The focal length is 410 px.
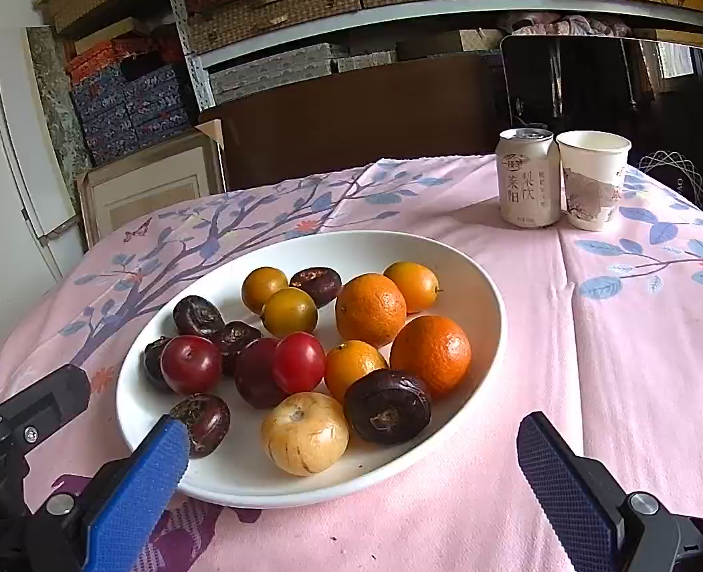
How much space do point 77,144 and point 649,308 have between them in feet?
5.928

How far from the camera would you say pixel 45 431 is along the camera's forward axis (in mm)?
100

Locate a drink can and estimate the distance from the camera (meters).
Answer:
(528, 177), 0.349 meters

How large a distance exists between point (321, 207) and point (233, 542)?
410 mm

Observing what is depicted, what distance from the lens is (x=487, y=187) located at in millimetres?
475

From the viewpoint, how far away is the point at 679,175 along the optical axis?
89.8cm

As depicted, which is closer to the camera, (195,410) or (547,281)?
(195,410)

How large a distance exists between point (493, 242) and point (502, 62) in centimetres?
81.9

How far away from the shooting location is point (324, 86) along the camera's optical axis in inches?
43.38

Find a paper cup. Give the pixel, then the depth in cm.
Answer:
(593, 179), 31.2 cm

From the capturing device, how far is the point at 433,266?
30.7 centimetres

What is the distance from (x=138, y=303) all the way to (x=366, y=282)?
291 mm

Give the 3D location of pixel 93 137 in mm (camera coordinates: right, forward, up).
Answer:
(-1030, 1338, 602)

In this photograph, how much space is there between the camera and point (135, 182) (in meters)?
1.254

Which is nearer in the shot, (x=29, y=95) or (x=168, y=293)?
(x=168, y=293)

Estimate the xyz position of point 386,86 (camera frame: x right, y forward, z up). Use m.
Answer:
(0.097, 1.069, 0.564)

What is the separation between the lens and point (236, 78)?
1.161 metres

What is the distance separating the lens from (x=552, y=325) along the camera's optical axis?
9.95 inches

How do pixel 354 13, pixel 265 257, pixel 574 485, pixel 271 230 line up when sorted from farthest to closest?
1. pixel 354 13
2. pixel 271 230
3. pixel 265 257
4. pixel 574 485

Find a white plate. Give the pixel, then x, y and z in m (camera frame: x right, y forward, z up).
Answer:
(479, 274), at (0.085, 0.266, 0.008)

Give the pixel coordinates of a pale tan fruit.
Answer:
[306, 433]
